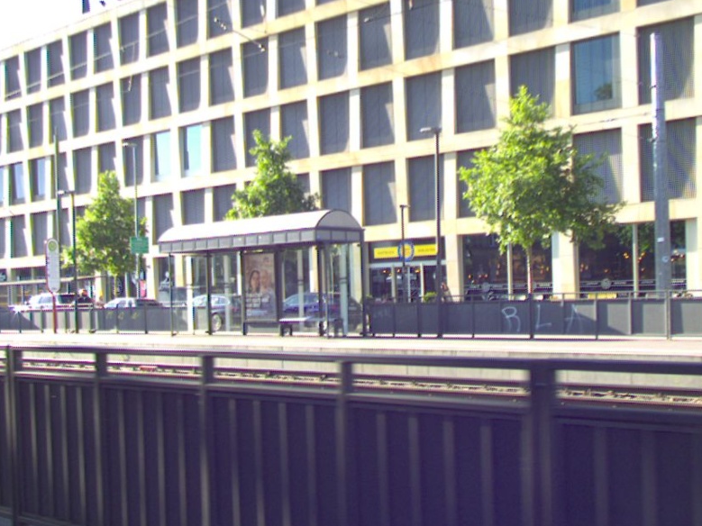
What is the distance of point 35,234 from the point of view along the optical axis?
2474 inches

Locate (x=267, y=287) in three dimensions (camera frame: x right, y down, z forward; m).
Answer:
(-2.24, 0.64, 23.75)

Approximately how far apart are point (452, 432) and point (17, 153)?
63.1 metres

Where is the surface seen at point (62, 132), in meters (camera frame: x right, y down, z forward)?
(-19.67, -8.62, 60.73)

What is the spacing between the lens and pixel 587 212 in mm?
30476

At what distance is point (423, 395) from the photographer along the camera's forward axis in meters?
12.8

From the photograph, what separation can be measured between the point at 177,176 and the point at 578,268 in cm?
2538

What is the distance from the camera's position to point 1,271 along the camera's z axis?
214 ft

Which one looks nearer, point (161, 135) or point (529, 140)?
point (529, 140)

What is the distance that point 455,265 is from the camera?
4121cm

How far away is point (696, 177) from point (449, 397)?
2549 cm

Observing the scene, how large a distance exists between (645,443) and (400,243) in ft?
102

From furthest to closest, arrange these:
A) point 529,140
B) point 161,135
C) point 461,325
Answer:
point 161,135
point 529,140
point 461,325

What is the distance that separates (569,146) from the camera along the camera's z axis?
31170 millimetres

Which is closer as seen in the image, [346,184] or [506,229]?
[506,229]

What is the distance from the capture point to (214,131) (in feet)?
168

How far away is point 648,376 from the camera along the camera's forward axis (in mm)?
13237

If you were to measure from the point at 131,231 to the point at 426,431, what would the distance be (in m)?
42.0

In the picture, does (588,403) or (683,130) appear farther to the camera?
(683,130)

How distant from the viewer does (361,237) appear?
21890 mm

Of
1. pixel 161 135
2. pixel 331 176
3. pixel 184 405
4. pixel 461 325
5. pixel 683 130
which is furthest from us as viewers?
pixel 161 135

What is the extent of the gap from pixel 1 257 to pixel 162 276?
1856 centimetres

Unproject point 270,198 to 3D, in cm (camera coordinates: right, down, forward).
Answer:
(-342, -266, 3812)
